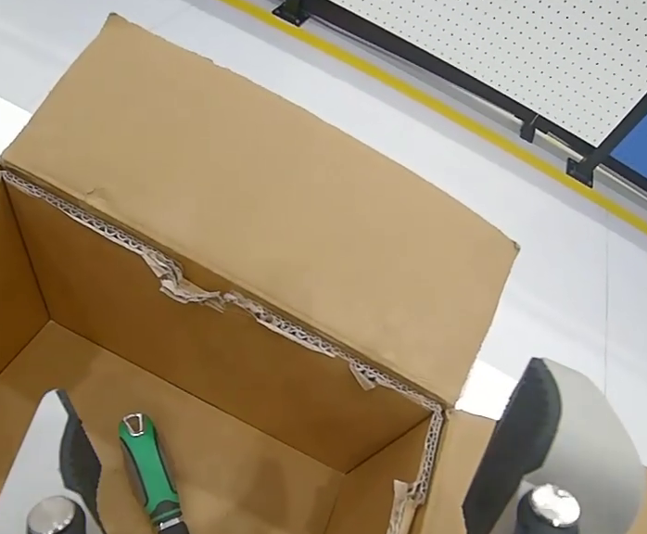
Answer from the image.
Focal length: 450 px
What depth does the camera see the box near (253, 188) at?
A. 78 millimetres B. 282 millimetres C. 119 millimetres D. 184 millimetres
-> B
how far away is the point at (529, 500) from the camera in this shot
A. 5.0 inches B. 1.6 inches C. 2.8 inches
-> C
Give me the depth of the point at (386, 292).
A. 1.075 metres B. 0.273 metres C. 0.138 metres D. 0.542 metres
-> B
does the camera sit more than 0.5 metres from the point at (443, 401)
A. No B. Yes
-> A
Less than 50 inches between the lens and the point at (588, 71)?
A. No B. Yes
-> A
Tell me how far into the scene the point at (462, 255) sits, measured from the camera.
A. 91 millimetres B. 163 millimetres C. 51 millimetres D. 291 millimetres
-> D
